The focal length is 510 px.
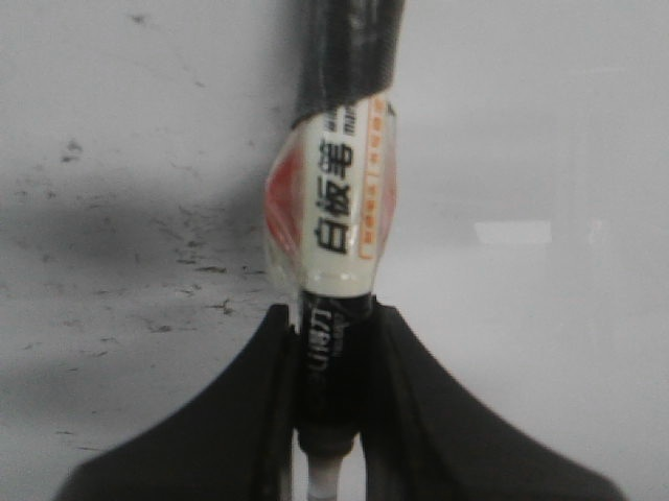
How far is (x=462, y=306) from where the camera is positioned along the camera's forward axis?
0.548ft

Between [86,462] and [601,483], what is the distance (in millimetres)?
61

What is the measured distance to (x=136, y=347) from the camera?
17.8 centimetres

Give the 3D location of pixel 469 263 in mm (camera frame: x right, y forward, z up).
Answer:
(41, 156, -11)

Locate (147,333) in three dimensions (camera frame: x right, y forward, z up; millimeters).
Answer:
(-63, 174, -36)

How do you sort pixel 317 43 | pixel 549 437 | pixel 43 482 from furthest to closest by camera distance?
pixel 43 482, pixel 549 437, pixel 317 43

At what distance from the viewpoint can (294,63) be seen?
0.117 m

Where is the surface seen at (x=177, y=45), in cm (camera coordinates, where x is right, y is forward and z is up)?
(-3.5, 11.5, 4.1)

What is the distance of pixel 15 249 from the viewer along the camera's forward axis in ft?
0.496

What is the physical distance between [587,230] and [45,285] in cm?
16.4

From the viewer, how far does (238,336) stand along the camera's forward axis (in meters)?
0.175

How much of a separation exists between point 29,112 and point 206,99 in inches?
1.70

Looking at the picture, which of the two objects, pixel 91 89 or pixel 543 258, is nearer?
pixel 91 89

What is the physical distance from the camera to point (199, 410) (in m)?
0.077

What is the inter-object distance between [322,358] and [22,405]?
0.151 meters

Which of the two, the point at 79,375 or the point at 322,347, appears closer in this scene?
the point at 322,347

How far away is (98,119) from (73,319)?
0.077 metres

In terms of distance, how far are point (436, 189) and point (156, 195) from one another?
0.250 ft

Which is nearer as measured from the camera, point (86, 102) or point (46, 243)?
point (86, 102)

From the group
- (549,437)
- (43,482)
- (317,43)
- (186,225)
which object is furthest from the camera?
(43,482)

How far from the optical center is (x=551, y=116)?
127 millimetres

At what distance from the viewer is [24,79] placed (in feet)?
0.394

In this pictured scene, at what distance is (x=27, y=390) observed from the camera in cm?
19.3
